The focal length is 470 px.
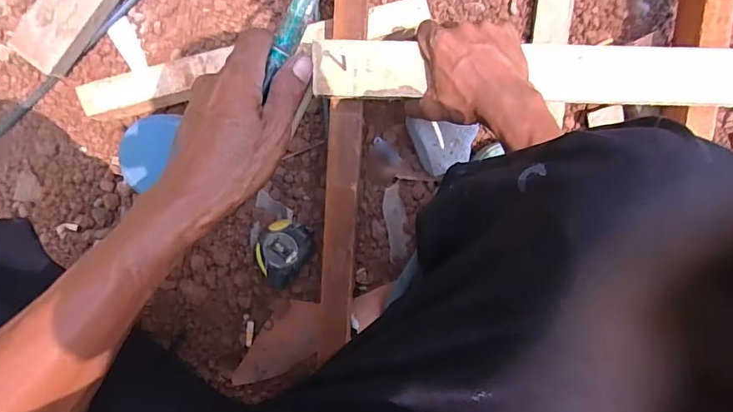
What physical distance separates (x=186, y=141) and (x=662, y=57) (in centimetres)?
45.9

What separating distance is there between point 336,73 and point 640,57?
1.007 ft

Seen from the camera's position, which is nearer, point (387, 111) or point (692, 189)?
point (692, 189)

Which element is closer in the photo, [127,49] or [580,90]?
[580,90]

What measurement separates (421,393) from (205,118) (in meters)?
0.213

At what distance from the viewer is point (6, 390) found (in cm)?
23.8

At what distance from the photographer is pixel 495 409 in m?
0.179

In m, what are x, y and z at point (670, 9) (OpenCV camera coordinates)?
(0.382, -0.247, 0.579)

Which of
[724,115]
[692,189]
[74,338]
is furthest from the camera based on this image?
[724,115]

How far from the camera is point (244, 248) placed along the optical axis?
2.079 feet

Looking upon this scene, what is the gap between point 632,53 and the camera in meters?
0.465

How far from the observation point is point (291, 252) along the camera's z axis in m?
0.585

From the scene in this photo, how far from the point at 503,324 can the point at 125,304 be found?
21.9cm

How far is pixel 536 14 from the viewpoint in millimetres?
575

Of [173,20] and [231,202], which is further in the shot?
[173,20]

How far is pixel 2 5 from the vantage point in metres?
0.637

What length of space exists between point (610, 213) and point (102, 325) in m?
0.265

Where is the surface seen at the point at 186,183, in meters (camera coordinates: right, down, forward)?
(-0.114, -0.014, 0.303)

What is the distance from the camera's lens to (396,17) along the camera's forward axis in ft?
1.879

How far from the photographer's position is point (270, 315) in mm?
647

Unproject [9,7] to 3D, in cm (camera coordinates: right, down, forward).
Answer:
(-46.2, -25.8, 63.7)

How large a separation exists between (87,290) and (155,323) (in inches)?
16.28

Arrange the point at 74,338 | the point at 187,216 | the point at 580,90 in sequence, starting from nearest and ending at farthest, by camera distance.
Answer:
1. the point at 74,338
2. the point at 187,216
3. the point at 580,90
